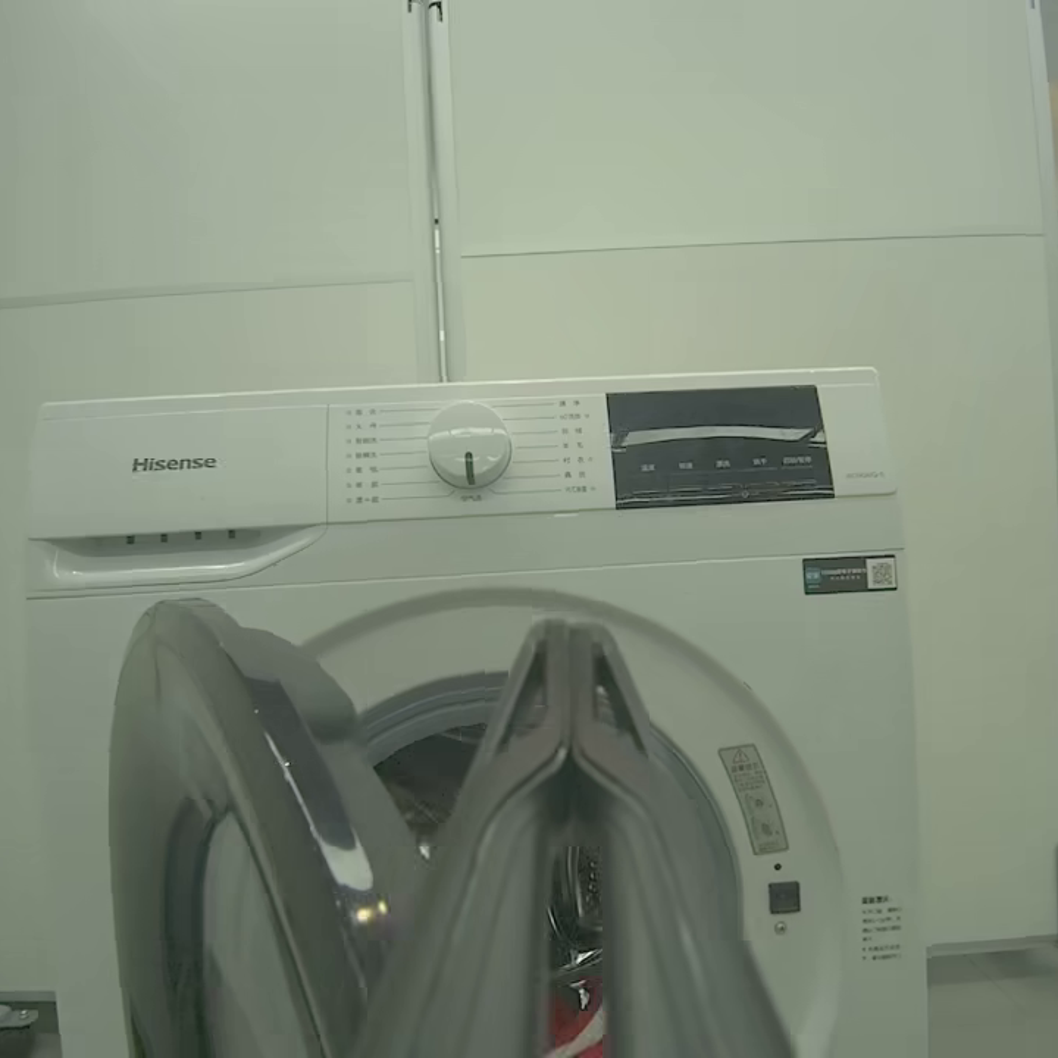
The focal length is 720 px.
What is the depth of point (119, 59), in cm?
93.0
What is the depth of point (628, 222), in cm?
93.3
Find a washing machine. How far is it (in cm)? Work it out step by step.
Pixel: (310, 548)
Edges: (32, 740), (912, 712)
Size in pixels = √((912 - 32)² + (740 - 712)²) = 880 px
Actual size ≈ 52.6 cm
Distance from the camera = focal length × actual size / size in pixels = 720 × 52.6 / 880 = 43.0 cm
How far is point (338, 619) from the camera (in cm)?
42.0
